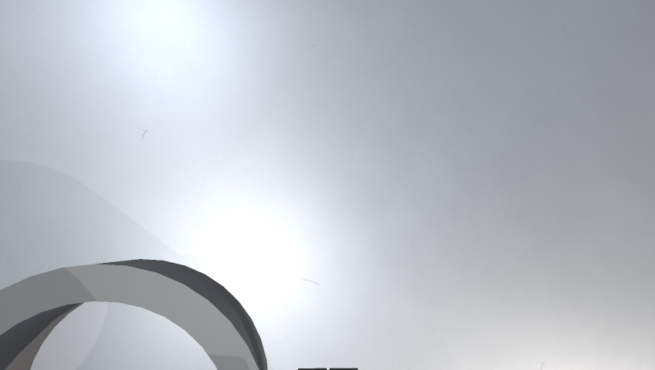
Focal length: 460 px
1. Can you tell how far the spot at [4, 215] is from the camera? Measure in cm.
17.1 cm.
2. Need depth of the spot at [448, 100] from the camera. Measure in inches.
7.9 in.
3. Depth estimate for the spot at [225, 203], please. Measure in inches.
7.2 in.
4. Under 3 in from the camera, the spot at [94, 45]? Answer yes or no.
No.
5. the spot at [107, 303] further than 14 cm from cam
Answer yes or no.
Yes.
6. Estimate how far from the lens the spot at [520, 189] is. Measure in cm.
20.0 cm.
